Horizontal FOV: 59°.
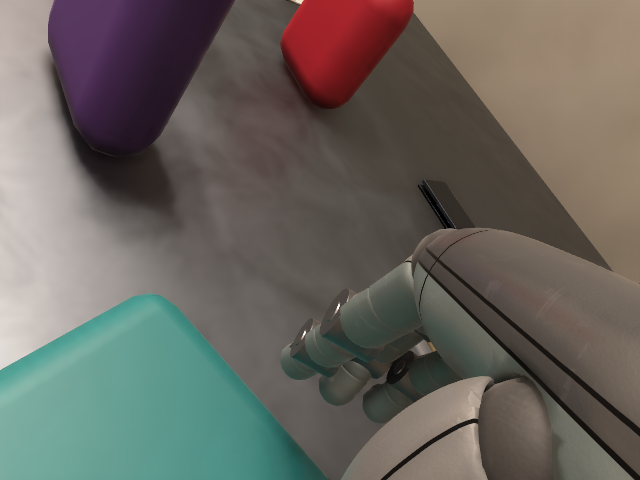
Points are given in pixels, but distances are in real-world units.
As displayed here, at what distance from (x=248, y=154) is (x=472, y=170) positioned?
1.074ft

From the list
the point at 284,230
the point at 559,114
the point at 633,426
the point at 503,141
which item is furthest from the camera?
the point at 559,114

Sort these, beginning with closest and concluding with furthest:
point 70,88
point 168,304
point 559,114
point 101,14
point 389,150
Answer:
point 168,304, point 101,14, point 70,88, point 389,150, point 559,114

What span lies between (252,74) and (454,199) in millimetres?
223

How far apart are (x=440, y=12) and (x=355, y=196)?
0.669 meters

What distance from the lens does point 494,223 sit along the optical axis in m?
0.596

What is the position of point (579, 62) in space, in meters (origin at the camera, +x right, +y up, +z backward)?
(0.376, 0.257, -0.826)

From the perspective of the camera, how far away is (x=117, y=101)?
0.960ft

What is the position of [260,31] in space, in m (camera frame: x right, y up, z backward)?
(-0.058, 0.205, -0.560)

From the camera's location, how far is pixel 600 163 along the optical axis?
804 millimetres

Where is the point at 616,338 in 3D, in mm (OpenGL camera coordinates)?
(40, -13, -78)

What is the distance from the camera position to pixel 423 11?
1.026 m

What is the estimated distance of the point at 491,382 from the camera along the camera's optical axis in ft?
0.314

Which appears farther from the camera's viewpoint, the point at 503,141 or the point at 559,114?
the point at 559,114

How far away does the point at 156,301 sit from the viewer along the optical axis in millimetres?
250

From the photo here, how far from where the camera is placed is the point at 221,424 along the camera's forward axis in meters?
0.229

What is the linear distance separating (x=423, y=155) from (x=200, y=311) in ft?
1.201

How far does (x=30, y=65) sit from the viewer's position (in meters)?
0.345

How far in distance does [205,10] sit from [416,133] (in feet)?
1.299

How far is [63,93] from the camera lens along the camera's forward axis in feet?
1.137

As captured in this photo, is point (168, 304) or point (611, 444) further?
point (168, 304)

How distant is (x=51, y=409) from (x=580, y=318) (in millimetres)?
177

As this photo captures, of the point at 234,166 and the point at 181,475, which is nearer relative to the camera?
the point at 181,475
